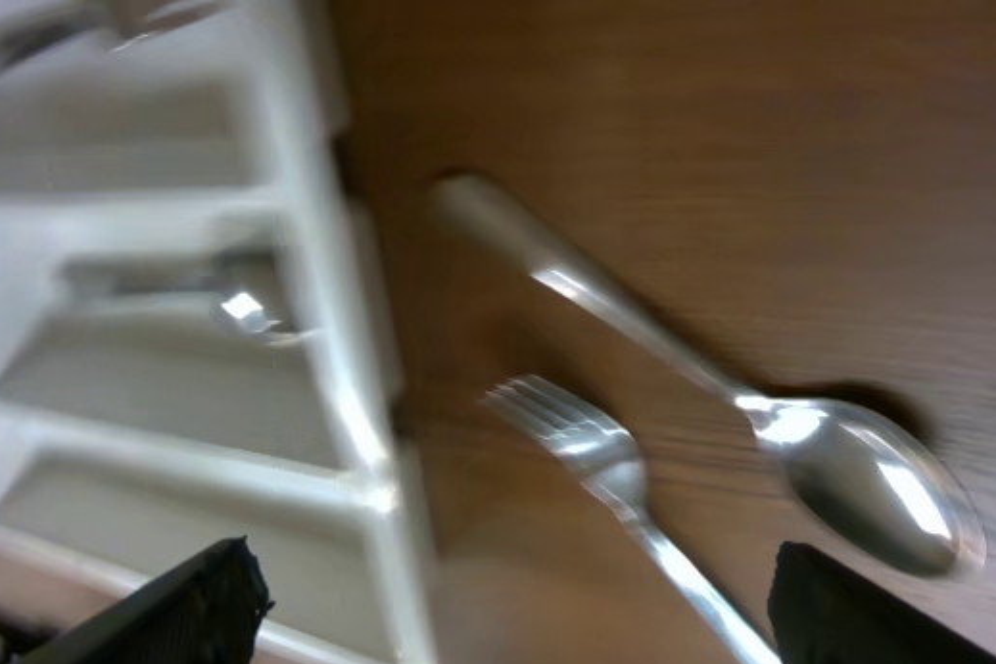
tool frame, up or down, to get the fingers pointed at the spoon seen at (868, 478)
down
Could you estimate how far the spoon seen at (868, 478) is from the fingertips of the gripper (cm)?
approximately 15.0 cm
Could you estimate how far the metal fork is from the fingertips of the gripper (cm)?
approximately 13.8 cm
